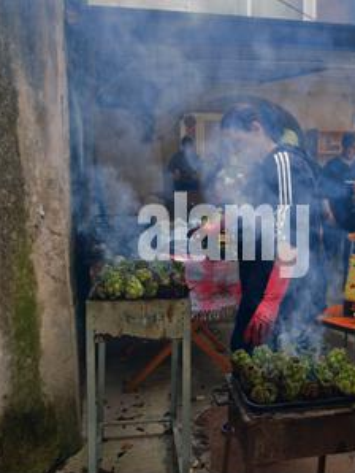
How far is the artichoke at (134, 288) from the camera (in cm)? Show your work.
Edge pixels: (132, 274), (132, 299)
Physical size ~ 15.6 cm
Size in pixels = 299 - 274 = 25 px
Focal length ~ 510 px
Depth = focal length * physical size / size in pixels = 510 * 15.6 / 25 = 318.2 cm
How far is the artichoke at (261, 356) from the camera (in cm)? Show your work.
Edge pixels: (263, 345), (263, 368)
Physical size ~ 14.8 cm
Size in pixels = 368 - 345 = 23 px
Depth = focal length * physical size / size in pixels = 510 * 14.8 / 23 = 328.2 cm
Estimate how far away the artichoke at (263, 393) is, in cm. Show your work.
Edge pixels: (250, 393), (277, 393)
Physical size ~ 15.7 cm
Size in pixels = 277 - 250 = 27 px
Depth = focal length * physical size / size in pixels = 510 * 15.7 / 27 = 296.6 cm
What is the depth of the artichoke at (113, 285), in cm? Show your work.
Edge pixels: (112, 270), (112, 299)
Physical size ~ 18.2 cm
Size in pixels = 299 - 270 = 29 px
Depth = focal length * physical size / size in pixels = 510 * 18.2 / 29 = 320.1 cm
